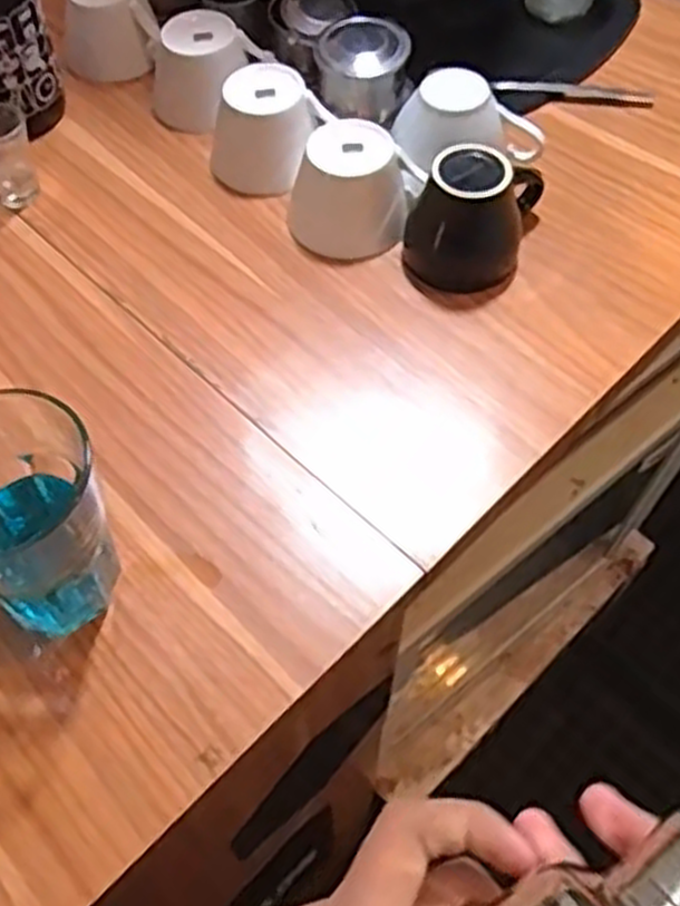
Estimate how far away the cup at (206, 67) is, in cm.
72.6
